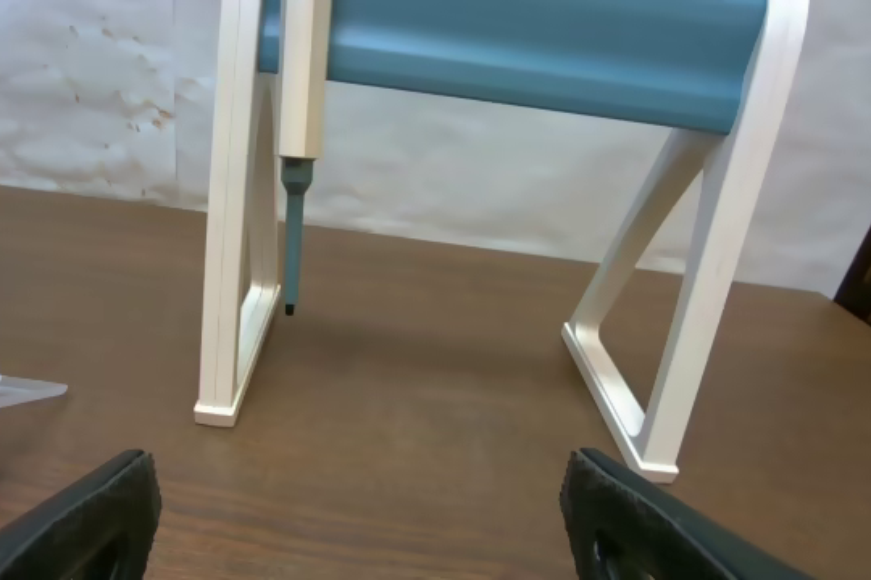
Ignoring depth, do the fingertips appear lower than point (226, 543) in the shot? No.
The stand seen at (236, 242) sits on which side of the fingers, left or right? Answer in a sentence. With respect to the fingers, the stand seen at (236, 242) is located on the left.
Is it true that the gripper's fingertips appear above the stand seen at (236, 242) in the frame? No.
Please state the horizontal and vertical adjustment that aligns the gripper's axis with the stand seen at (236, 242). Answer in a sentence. Aligning the claw with the stand seen at (236, 242) in the end effector's frame takes 3.0 inches to the left and 1.7 inches down.
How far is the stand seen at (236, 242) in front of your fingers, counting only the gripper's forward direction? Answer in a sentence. The stand seen at (236, 242) lies ahead of the gripper tips, along the gripper axis, by 8.4 inches.
